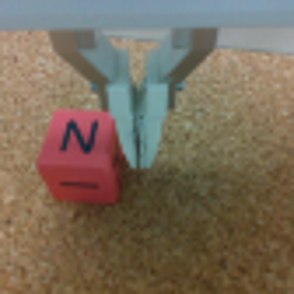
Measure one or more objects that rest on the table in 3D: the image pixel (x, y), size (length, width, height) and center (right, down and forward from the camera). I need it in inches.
red letter cube: [82, 152]; [1.5, 1.4, 1.4]; [-1.2, 0.2, 7.7] in

